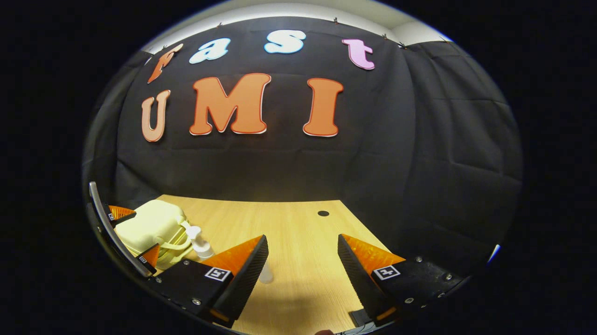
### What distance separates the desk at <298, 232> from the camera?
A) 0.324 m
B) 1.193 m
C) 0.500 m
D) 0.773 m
C

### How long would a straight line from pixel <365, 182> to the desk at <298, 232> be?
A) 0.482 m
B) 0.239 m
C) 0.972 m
A

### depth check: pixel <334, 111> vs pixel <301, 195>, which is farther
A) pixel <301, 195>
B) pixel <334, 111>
A

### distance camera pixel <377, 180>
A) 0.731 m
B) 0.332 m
A

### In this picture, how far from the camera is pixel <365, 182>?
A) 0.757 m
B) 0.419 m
A

